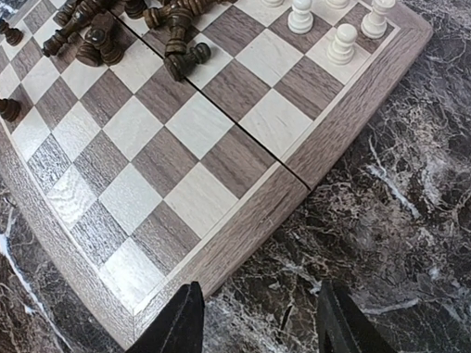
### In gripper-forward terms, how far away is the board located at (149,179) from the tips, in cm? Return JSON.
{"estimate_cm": 8.1}

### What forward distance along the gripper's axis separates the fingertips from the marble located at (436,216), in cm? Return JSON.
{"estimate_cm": 7.9}

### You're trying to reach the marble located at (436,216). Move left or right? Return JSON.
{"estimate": "right"}

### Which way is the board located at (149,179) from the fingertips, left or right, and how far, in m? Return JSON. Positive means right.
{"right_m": -0.062}

